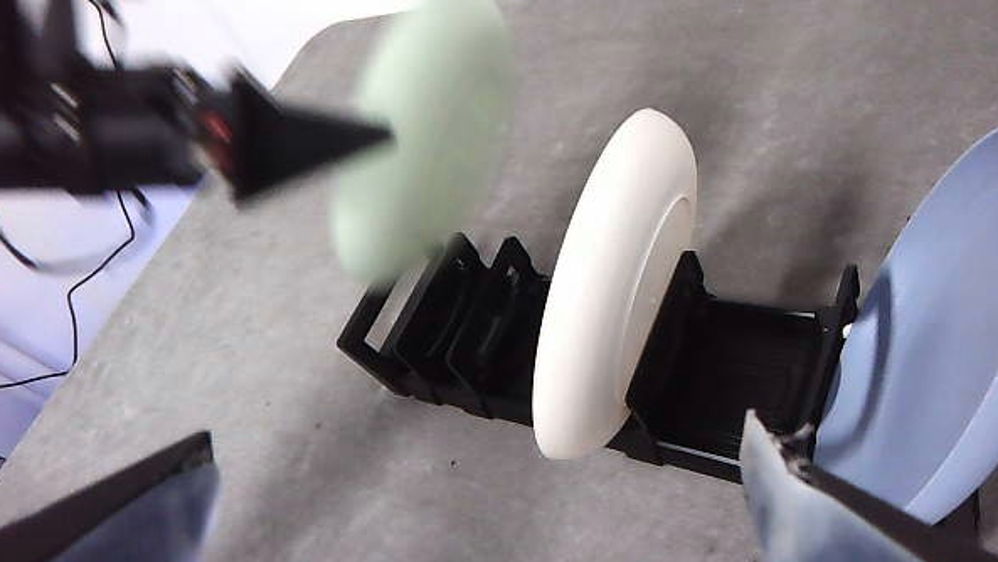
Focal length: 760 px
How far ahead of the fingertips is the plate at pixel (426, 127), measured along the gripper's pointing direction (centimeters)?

29.2 cm

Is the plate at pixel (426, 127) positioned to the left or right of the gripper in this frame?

left

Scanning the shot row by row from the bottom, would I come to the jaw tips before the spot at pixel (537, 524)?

no

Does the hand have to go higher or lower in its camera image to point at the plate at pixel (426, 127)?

up

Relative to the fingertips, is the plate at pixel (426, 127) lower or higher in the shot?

higher

